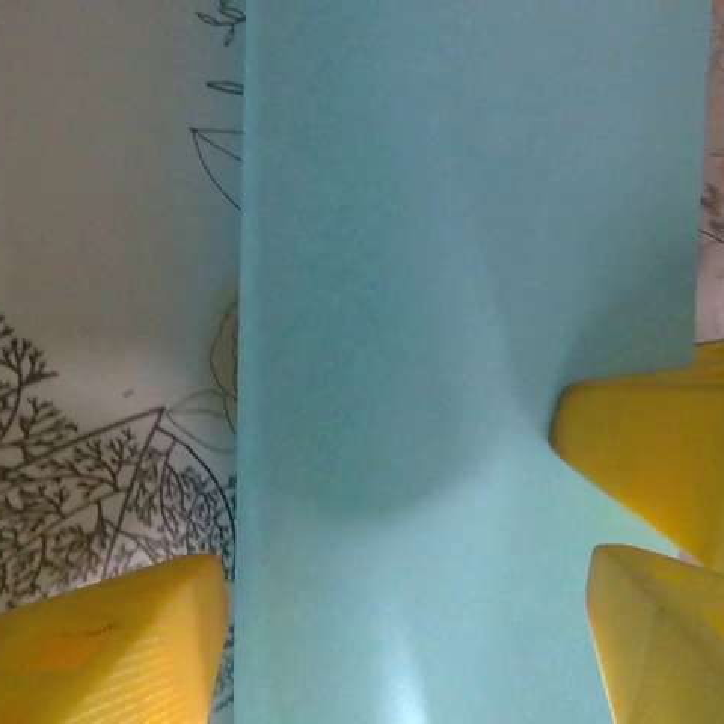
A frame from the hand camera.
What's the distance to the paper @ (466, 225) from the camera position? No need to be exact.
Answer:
Roughly 11 cm.
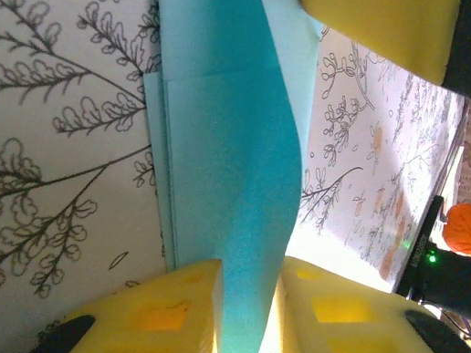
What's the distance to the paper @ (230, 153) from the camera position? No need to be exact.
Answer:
Roughly 9 cm.
